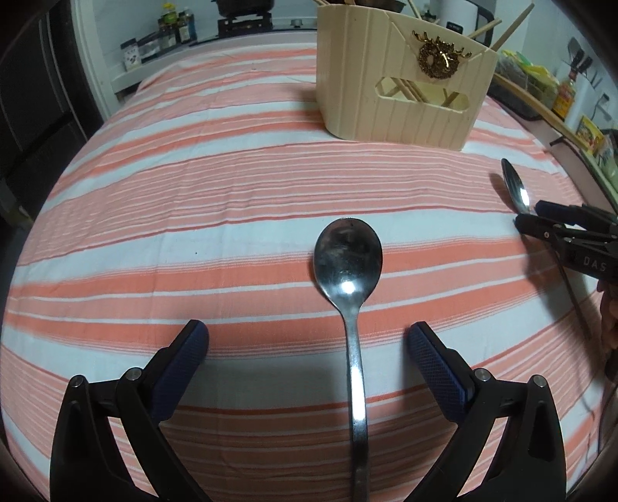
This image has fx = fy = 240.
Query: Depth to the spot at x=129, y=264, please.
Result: 12.8 cm
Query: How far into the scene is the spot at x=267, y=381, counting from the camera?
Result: 9.7 cm
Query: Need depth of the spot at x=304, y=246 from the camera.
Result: 13.6 cm
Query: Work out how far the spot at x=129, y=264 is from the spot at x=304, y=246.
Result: 11.9 cm
